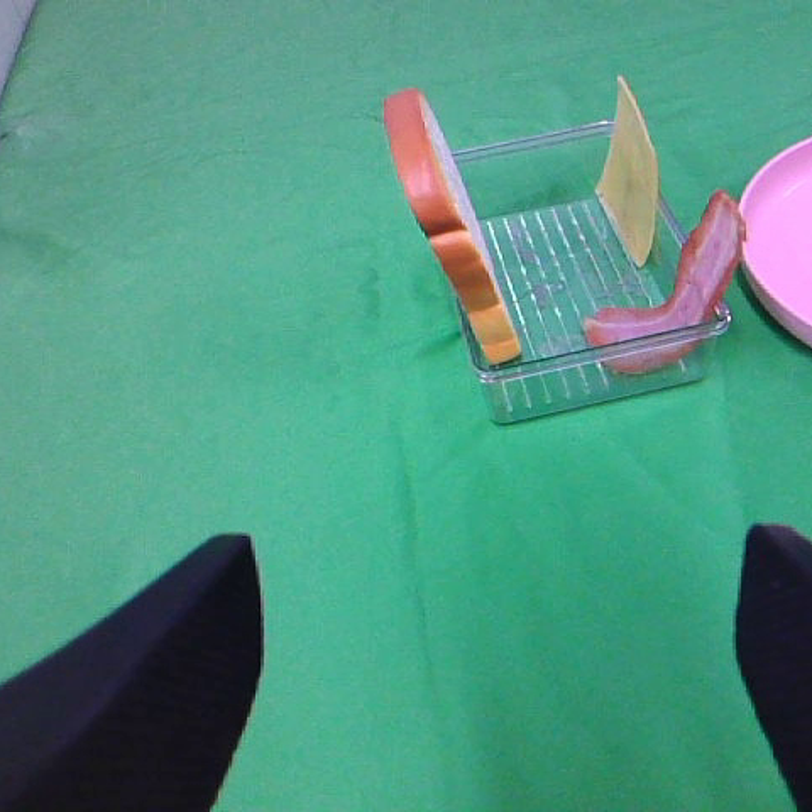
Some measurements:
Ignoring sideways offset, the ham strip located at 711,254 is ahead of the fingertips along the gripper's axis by 31.3 centimetres.
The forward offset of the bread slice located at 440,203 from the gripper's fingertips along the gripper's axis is 28.8 centimetres.
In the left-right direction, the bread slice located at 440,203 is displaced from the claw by 2.1 centimetres left.
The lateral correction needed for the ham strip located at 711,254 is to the right.
